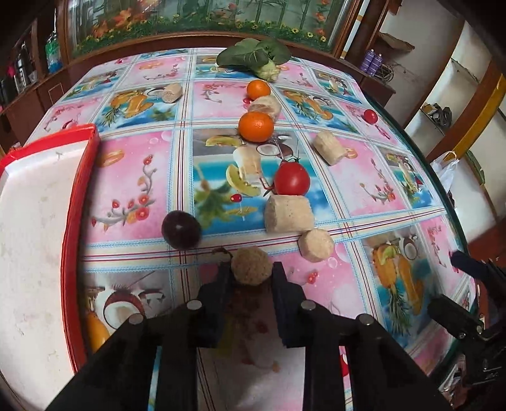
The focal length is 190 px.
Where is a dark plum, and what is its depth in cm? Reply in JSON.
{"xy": [181, 230], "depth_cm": 11.3}
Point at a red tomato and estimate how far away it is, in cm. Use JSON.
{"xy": [292, 179], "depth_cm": 14.6}
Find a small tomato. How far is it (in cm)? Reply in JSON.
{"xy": [370, 116], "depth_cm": 29.5}
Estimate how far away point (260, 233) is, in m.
0.145
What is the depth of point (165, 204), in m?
0.142
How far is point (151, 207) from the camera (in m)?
0.138
